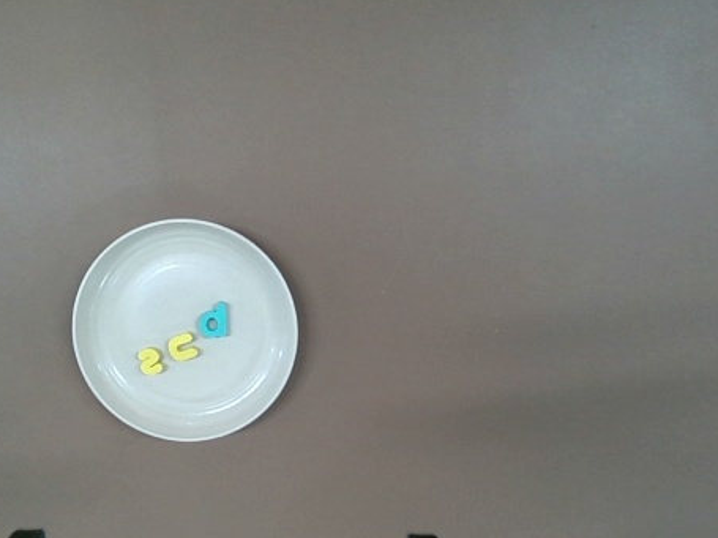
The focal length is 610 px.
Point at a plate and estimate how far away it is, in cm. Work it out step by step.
Position in the image: (185, 332)
Opposite edges: (73, 330), (297, 330)
Apparent span = 297 − 73 = 224 px
True span ≈ 19.8 cm
Depth = focal length × true span / apparent span = 610 × 19.8 / 224 = 53.9 cm
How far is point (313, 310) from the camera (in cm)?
55.3
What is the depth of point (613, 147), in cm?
51.9
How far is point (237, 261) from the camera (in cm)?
53.8
